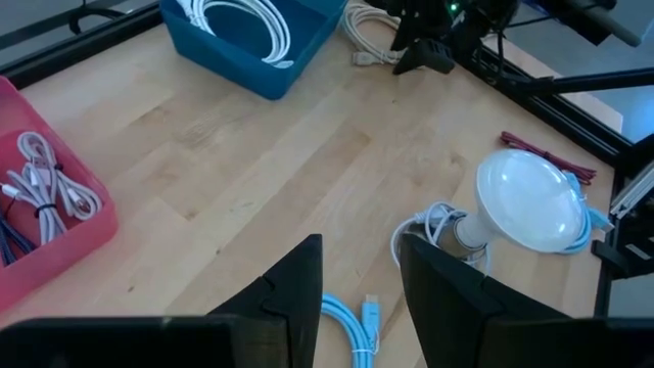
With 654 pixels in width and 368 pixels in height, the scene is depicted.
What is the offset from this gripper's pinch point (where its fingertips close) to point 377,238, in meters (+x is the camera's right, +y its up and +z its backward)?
(0.048, -0.044, -0.296)

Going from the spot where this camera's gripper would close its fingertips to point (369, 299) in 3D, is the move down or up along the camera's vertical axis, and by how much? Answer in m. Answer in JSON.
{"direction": "down", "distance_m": 0.100}

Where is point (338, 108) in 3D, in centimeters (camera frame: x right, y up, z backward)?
(1.3, 11.7, -49.2)

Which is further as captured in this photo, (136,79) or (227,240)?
(136,79)

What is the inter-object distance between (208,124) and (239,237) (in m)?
0.158

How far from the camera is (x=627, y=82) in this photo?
0.502m

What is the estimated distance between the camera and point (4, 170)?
33.0 centimetres

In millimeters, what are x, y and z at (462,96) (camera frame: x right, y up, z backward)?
(235, 161, -584)

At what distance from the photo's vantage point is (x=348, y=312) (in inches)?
13.27

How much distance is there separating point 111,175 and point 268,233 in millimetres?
181

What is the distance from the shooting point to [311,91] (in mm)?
494

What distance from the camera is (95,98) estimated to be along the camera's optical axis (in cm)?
39.7

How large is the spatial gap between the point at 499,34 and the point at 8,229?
737 millimetres

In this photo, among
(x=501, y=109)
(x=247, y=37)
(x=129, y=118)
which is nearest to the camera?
(x=129, y=118)

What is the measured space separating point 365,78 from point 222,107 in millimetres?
236

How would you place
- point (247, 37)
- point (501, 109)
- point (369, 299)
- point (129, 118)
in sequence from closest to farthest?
point (369, 299)
point (129, 118)
point (247, 37)
point (501, 109)

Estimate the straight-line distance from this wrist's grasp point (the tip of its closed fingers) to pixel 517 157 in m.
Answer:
0.241

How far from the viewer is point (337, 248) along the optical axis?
1.266ft

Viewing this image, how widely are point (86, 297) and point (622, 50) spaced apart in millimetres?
1181

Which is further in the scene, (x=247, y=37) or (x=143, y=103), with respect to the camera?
(x=247, y=37)

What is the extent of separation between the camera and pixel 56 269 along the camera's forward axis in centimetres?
29.1

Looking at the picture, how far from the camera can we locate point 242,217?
0.374m

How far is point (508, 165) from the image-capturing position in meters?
0.282

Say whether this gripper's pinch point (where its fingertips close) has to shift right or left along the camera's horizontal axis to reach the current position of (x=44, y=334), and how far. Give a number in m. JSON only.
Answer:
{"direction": "left", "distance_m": 0.041}

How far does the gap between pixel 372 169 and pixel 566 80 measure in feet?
1.302

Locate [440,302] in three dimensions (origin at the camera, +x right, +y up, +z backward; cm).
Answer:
(2.6, -2.6, -7.6)

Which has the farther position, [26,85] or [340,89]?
[340,89]
